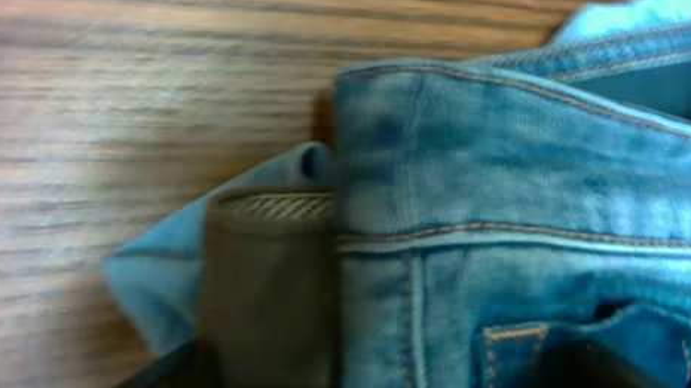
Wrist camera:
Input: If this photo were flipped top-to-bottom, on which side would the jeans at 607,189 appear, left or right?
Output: Right
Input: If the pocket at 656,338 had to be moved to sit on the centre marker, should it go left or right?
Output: Left
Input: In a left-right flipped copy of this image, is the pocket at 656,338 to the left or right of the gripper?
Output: Left
